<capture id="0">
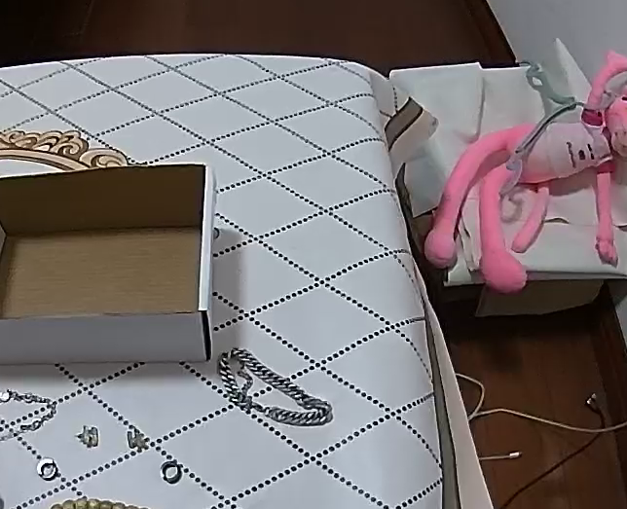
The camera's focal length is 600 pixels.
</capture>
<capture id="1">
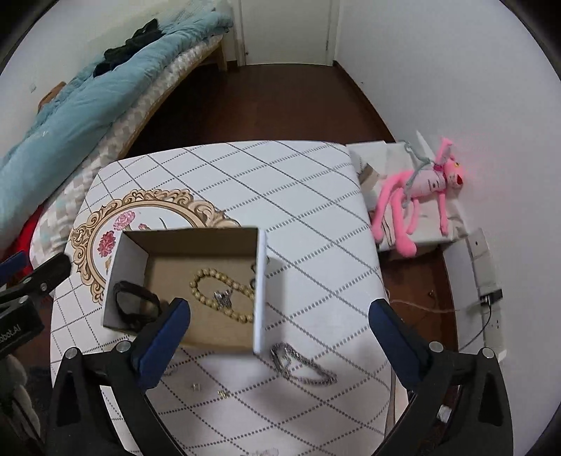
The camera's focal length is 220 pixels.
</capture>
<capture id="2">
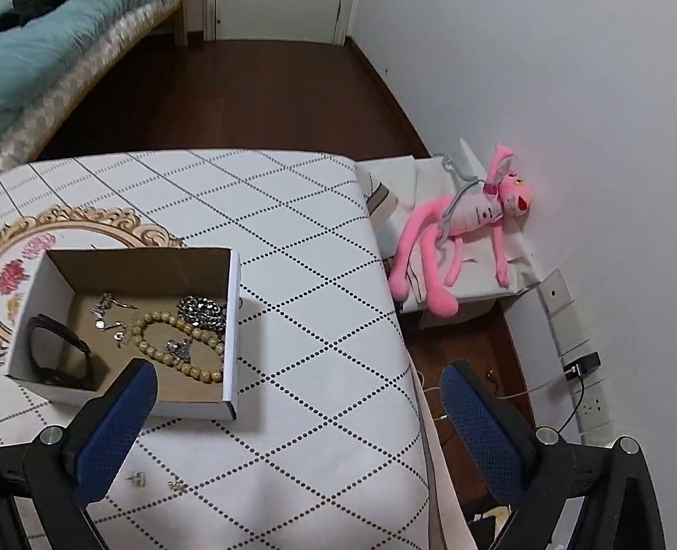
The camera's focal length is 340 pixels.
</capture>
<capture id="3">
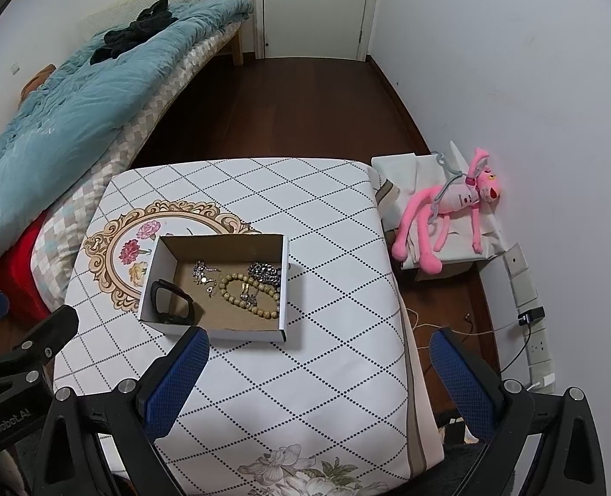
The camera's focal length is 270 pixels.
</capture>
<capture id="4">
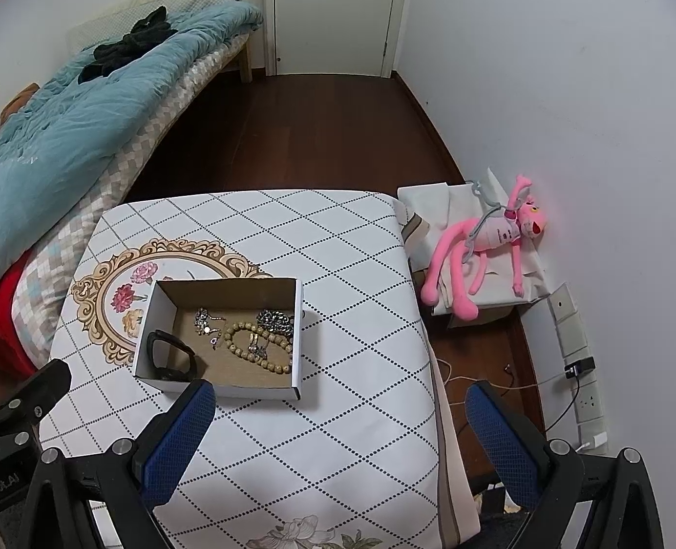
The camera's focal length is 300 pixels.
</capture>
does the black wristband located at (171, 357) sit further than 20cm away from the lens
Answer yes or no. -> Yes
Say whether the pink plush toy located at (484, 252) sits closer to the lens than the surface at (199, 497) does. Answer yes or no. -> No
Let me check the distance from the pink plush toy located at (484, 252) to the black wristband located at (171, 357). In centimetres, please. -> 79.0cm
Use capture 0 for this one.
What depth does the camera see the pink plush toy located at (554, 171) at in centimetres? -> 87.2cm
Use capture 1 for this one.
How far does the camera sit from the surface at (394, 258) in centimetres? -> 65.1cm
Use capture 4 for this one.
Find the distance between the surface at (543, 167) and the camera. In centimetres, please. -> 64.5cm
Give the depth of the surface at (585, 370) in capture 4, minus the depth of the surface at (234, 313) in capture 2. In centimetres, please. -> 24.7cm
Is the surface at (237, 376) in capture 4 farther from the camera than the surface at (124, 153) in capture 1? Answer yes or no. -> No
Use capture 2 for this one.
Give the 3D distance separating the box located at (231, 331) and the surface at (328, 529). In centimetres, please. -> 17.5cm
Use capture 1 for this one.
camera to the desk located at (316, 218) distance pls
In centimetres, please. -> 30.1cm
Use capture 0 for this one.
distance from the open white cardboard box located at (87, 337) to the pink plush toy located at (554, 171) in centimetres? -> 74.5cm
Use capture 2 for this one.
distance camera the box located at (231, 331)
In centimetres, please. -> 21.8cm
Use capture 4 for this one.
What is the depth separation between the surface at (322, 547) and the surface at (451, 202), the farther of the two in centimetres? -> 63.1cm
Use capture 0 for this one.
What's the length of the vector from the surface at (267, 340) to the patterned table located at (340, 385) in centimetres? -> 6.2cm
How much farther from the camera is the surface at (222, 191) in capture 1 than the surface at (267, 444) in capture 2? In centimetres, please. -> 7.9cm
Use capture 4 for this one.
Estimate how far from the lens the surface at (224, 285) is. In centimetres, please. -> 32.8cm
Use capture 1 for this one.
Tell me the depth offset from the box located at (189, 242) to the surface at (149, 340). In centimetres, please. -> -17.4cm
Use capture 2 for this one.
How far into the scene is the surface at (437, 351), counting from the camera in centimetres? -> 81.5cm
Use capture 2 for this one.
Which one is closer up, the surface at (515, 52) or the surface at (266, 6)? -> The surface at (515, 52)
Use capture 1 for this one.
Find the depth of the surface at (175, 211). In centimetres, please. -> 30.9cm
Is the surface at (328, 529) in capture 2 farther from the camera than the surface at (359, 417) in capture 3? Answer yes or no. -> No
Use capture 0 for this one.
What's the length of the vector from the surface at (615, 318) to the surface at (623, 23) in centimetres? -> 49.9cm
